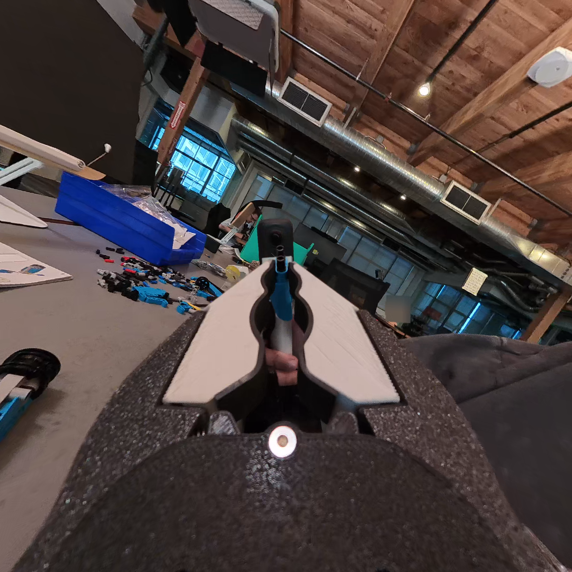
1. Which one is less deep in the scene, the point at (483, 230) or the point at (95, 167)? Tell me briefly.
The point at (95, 167), I think.
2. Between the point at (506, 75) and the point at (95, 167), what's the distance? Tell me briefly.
3.61 meters
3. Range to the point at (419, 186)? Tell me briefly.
Approximately 3.53 meters.
